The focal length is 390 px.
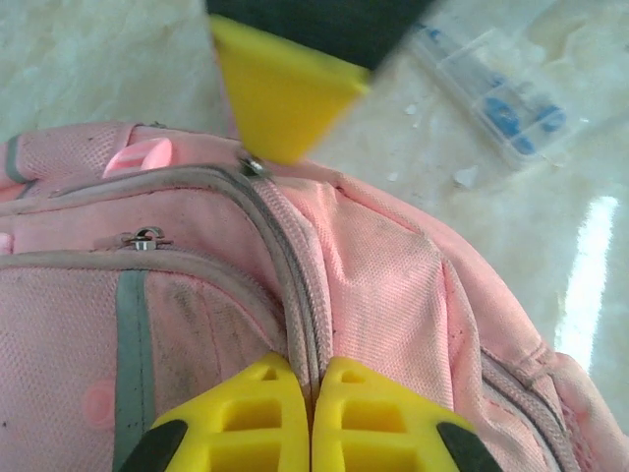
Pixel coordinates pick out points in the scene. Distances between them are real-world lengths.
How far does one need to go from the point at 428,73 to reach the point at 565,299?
0.497ft

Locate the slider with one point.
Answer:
[253, 165]

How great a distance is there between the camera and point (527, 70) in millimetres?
226

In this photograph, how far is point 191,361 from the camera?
0.117m

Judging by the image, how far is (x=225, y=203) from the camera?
0.397ft

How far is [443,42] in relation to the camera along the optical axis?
24.3 cm

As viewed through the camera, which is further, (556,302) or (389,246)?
(556,302)

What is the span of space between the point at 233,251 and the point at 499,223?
0.502 ft

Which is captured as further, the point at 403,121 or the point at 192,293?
the point at 403,121

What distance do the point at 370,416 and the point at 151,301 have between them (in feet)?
0.265

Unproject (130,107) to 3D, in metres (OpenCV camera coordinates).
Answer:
(-0.139, -0.098, 0.294)

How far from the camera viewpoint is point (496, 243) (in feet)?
0.669

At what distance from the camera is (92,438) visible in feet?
0.388

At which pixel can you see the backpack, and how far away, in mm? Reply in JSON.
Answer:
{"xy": [394, 266], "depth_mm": 118}

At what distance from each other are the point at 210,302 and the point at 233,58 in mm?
68

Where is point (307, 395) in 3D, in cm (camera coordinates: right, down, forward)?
(-0.1, 3.1, 7.6)

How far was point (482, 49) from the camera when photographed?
23.6 cm

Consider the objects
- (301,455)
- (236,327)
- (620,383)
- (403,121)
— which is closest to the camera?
(301,455)

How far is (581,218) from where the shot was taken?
0.649 feet
